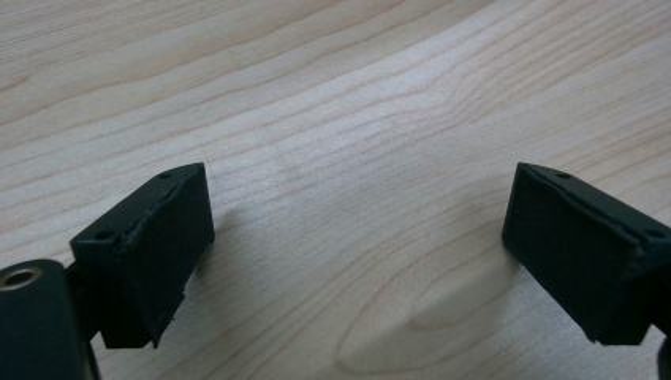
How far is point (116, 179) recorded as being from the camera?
0.351 ft

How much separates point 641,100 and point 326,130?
11.3 cm

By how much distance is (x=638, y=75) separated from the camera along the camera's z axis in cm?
12.6

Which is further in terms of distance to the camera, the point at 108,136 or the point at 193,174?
the point at 108,136

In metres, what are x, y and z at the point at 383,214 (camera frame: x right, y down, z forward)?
(0.015, 0.007, 0.104)

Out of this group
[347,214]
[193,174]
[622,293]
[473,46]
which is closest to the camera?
[622,293]

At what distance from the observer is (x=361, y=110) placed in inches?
4.66

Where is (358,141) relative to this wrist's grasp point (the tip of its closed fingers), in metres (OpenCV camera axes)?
(-0.002, -0.018, 0.002)

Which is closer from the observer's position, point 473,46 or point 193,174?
point 193,174

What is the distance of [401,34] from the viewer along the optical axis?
13.2 centimetres

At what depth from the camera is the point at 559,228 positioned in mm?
74

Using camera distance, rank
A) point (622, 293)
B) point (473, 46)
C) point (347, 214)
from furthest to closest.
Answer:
point (473, 46), point (347, 214), point (622, 293)

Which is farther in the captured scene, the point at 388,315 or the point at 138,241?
the point at 388,315

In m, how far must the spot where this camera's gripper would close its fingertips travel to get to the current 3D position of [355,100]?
0.034

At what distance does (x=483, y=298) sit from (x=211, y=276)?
0.077 meters

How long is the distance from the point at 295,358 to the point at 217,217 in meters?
0.046

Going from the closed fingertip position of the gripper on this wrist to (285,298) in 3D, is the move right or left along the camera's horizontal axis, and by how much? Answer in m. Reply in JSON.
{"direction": "left", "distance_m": 0.024}

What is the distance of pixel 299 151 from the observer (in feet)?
0.368

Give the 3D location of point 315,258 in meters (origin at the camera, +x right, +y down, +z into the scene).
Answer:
(-0.006, 0.020, 0.099)

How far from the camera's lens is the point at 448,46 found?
0.426 ft

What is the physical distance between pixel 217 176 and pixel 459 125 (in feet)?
0.268

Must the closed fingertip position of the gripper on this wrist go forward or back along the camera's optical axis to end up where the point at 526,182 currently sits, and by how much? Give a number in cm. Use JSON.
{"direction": "back", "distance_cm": 2.9}

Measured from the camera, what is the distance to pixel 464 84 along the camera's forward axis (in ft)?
0.405

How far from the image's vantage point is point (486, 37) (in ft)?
0.434

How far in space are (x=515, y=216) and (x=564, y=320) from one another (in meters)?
0.034

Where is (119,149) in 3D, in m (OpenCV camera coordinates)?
(-0.070, -0.013, 0.111)

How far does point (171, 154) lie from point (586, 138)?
0.138m
